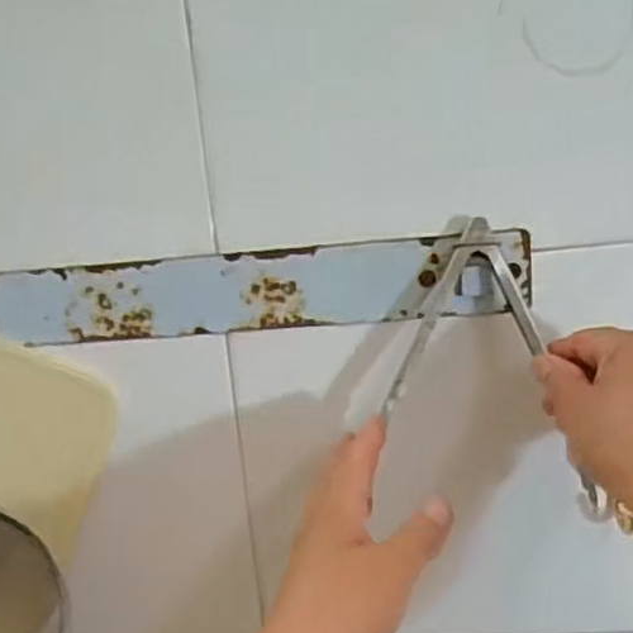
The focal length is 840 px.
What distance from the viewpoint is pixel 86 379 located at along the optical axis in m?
0.53

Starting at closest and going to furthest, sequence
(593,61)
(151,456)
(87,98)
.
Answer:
(593,61)
(151,456)
(87,98)

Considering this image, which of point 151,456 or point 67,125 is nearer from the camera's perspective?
point 151,456

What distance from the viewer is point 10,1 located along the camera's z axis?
23.11 inches

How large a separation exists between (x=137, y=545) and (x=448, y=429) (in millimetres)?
214

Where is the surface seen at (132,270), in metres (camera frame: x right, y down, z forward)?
(-0.113, -0.028, 0.511)

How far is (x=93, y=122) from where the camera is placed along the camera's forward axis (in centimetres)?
62.5

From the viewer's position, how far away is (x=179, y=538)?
0.54 metres

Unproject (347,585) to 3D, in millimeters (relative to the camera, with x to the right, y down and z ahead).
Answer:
(13, 113, 346)

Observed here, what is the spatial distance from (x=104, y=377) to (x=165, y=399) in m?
0.04

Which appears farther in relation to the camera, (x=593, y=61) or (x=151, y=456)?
(x=151, y=456)

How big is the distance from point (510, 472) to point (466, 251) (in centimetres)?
14.6

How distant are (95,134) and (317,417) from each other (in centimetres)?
27.9

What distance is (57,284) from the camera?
1.689 ft

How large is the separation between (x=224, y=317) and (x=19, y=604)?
23.4 centimetres

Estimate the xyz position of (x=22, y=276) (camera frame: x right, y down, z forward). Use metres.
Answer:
(-0.183, -0.025, 0.519)

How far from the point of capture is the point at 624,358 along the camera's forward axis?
399 mm

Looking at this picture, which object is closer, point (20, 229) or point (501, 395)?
point (501, 395)

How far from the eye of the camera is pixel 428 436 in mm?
521

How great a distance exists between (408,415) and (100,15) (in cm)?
35.5

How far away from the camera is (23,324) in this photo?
52.4cm

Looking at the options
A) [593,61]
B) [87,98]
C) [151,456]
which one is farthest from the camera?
[87,98]

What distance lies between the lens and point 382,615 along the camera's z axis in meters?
0.35
